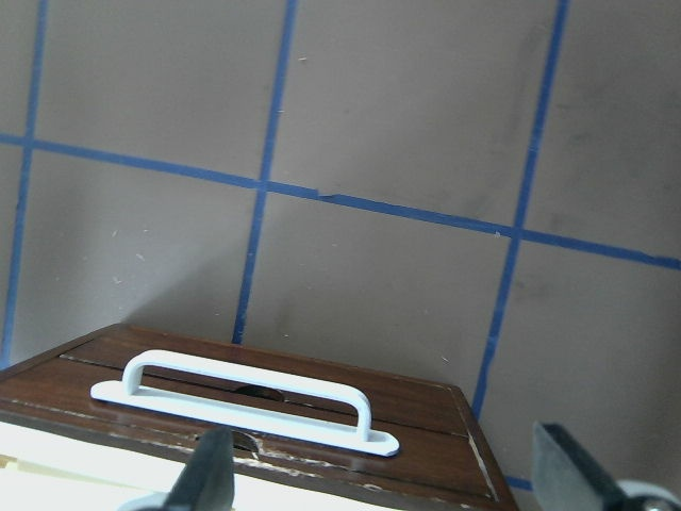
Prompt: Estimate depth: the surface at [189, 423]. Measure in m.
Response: Roughly 0.310 m.

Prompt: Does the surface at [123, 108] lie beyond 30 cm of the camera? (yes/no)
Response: yes

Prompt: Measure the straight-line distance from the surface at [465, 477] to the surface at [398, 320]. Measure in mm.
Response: About 185 mm, straight-line.

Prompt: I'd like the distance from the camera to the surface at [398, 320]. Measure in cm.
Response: 47.1 cm from the camera.

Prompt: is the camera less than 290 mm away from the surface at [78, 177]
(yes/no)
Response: no

